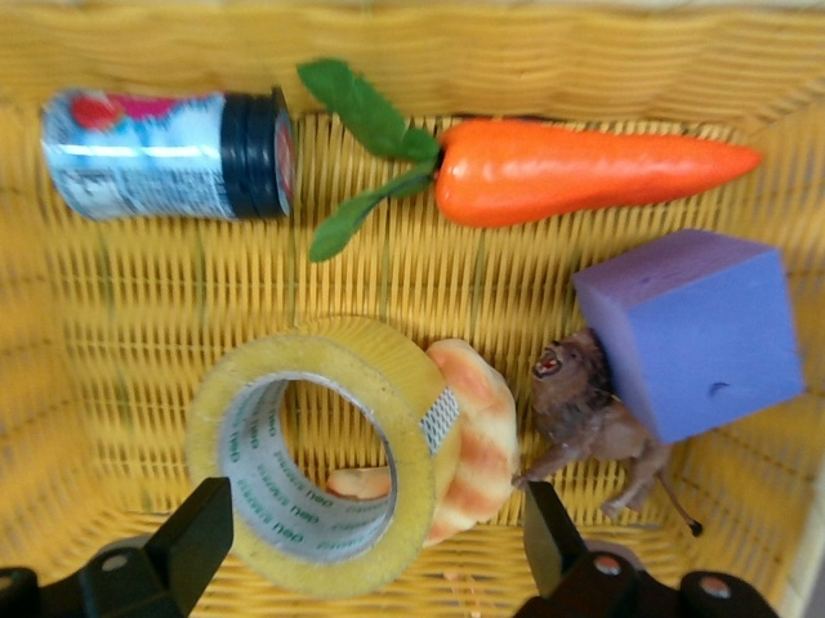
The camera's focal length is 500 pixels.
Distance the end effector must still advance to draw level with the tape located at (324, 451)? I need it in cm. 10.5 centimetres
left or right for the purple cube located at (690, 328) right
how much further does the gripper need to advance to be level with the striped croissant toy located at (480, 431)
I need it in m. 0.066 metres
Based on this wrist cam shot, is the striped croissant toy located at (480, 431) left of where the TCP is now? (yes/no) no
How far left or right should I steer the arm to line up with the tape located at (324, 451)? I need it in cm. left: 3.8 centimetres
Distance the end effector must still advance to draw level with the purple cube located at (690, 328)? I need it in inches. 1.0 inches
